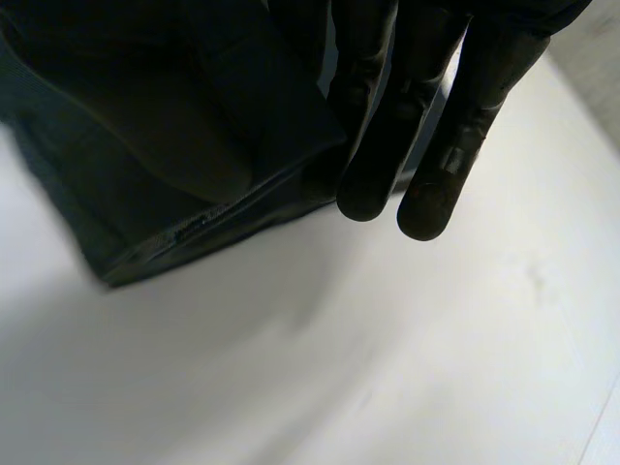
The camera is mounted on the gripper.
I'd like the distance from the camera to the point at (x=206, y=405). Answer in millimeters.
Approx. 170 mm
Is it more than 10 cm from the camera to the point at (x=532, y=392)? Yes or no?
Yes
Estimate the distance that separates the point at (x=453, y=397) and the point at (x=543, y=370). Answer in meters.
Approx. 0.095 m
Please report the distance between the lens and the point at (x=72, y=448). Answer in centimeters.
Approx. 14.4 cm
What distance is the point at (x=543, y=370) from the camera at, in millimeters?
Approx. 279 mm
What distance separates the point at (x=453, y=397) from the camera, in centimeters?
Approx. 23.4 cm
